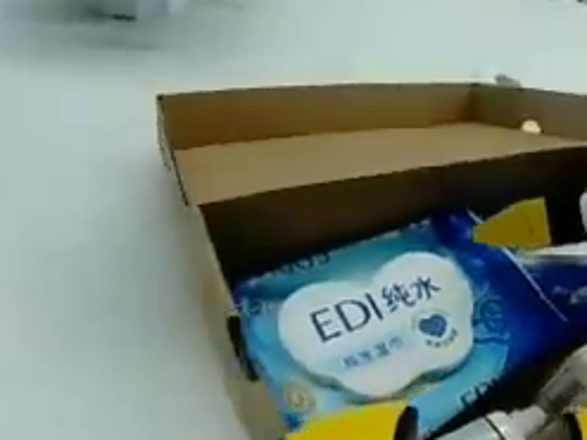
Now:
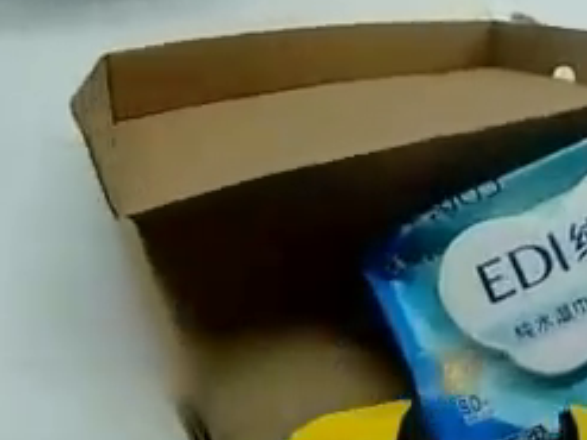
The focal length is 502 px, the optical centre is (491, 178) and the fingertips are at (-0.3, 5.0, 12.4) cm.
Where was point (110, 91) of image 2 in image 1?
[166, 125]
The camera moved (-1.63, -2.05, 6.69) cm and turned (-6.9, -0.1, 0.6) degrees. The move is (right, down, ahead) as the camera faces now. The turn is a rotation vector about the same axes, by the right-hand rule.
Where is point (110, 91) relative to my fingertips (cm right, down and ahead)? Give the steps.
In image 1: (166, 125)
Lens distortion: too large to triangulate
Depth by eye ~ 21.8 cm
Right of the camera ~ -21.3 cm
Down from the camera ~ -4.9 cm
From the fingertips = (right, down, depth) - fingertips = (-21.3, -4.9, 21.8) - (-0.3, 5.0, 12.4) = (-21.0, -9.9, 9.4) cm
Would closing now pinch that exact spot? no
